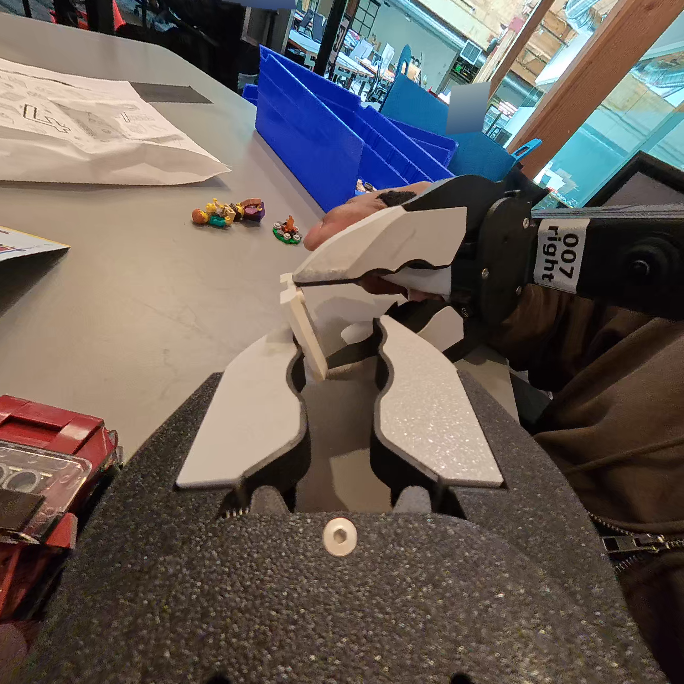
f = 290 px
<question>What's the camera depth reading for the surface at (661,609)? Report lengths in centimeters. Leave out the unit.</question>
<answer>17</answer>
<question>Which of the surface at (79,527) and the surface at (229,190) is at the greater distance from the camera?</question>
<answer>surface at (229,190)</answer>
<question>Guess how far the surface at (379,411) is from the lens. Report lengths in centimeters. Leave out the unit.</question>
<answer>8</answer>
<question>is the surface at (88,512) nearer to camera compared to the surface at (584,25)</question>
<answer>Yes</answer>
